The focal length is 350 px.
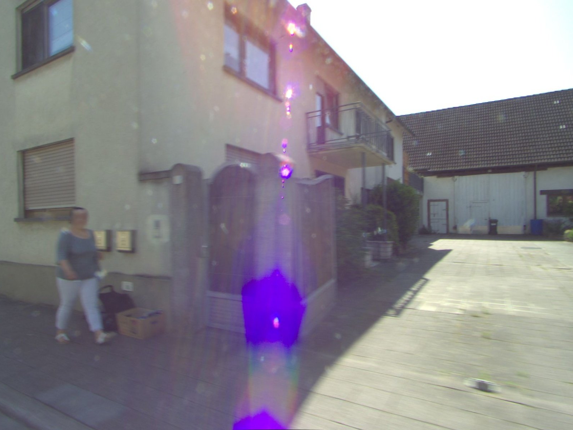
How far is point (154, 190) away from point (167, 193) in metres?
0.27

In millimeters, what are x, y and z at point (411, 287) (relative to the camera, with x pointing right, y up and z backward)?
(2524, -1403, -7157)

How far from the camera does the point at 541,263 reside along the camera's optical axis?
35.3ft

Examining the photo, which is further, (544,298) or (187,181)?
(544,298)

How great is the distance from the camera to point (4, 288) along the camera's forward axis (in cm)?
685

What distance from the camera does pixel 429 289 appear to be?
22.7 feet

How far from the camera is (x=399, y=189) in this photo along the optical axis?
12.9m

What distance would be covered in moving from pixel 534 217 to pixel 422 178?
6653 mm

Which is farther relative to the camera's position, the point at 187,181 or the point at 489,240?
the point at 489,240

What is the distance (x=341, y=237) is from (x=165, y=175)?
417cm

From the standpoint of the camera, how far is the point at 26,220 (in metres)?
6.34

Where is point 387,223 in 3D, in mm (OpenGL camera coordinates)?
(3388, -287, -11896)

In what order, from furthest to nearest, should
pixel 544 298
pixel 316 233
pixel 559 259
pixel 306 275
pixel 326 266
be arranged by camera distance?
pixel 559 259, pixel 544 298, pixel 326 266, pixel 316 233, pixel 306 275

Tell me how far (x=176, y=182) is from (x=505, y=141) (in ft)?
80.7

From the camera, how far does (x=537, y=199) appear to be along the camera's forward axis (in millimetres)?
21221

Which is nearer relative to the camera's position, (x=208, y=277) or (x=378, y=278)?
(x=208, y=277)

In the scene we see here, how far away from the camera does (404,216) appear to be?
1272cm

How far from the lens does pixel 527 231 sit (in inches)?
846

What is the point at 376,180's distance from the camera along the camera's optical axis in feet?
49.0

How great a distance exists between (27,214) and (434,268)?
9.54 meters

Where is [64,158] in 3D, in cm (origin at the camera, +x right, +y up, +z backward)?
(-386, 94, -604)

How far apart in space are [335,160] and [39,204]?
7228mm

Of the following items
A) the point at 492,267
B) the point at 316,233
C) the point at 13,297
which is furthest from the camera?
the point at 492,267
